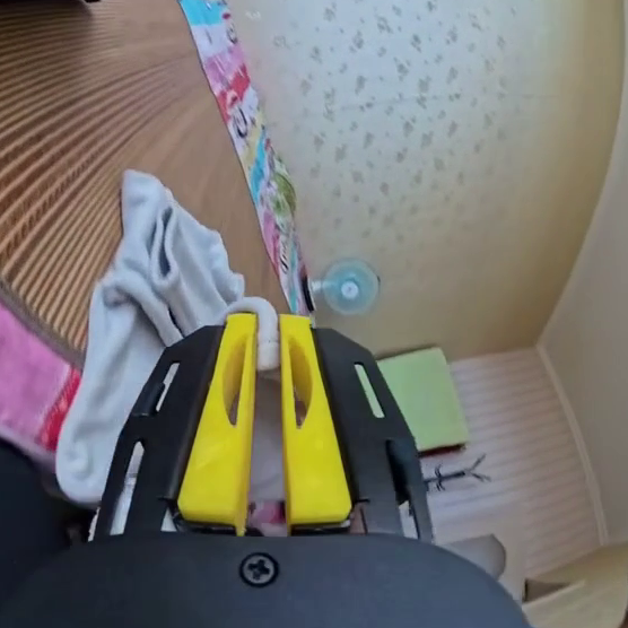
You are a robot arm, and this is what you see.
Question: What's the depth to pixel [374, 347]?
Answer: 2974 mm

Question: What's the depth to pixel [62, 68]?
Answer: 248 mm

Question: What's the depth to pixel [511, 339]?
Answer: 3219 mm

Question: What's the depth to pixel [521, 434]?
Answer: 2779 mm

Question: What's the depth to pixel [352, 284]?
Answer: 2081 mm

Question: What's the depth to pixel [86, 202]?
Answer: 309 mm

